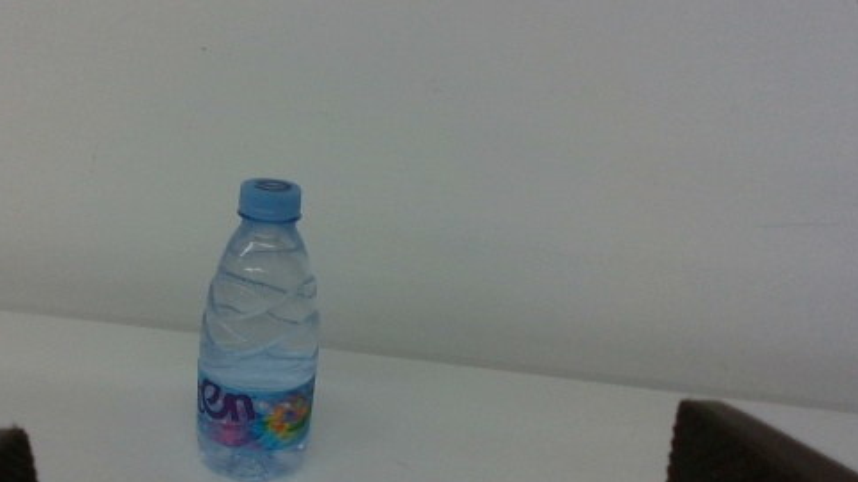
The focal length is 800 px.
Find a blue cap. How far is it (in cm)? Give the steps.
Position in the image: (267, 196)
Edges: (239, 200), (299, 200)
Size in the image = 299 - 239 = 60 px
Physical size ~ 3.0 cm
Depth = focal length * physical size / size in the image = 800 * 3.0 / 60 = 40.0 cm
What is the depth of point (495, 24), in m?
0.568
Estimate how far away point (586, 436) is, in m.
0.536
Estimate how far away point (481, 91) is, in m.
0.586
